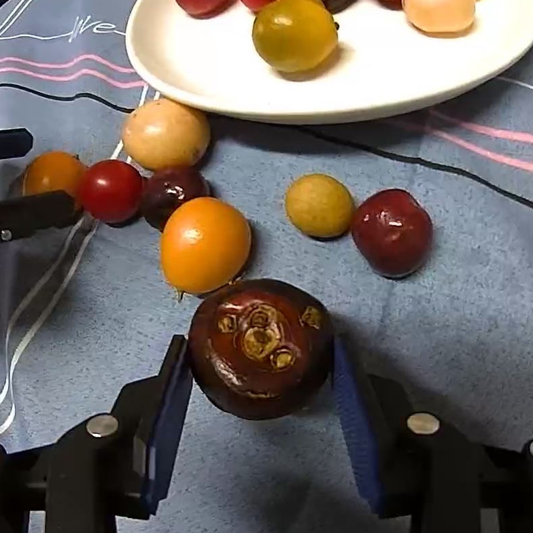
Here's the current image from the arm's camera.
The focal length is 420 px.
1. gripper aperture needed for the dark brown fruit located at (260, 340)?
1.6in
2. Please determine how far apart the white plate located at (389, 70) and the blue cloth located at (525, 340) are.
5.6in
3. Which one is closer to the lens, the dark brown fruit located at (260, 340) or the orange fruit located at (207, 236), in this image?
the dark brown fruit
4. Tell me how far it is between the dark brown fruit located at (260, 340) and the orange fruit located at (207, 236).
2.2in
